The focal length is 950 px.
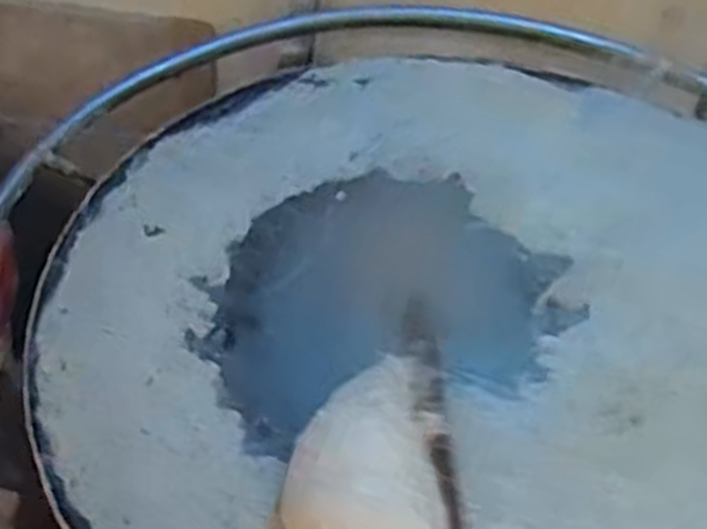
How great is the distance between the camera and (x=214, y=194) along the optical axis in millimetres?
796

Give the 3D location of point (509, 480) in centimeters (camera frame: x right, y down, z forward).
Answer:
(10.0, 14.3, 63.1)

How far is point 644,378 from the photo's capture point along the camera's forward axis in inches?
27.60

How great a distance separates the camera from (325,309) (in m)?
0.717

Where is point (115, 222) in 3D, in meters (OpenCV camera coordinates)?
(-0.196, -0.034, 0.772)

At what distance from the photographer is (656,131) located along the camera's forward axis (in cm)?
88.3

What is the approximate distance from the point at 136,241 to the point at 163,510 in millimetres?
244

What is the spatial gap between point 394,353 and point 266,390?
9.5 centimetres

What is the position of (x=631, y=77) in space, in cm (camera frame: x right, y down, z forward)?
(25.6, -17.1, 97.9)

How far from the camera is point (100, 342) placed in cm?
68.9

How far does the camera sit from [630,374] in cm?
70.2

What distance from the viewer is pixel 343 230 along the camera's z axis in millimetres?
775

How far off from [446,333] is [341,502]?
18.1 cm

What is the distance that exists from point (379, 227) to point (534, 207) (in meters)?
0.133

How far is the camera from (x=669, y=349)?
72.1 cm

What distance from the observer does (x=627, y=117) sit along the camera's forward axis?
90.1 centimetres

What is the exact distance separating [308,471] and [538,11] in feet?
2.204

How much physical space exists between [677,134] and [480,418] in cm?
36.0
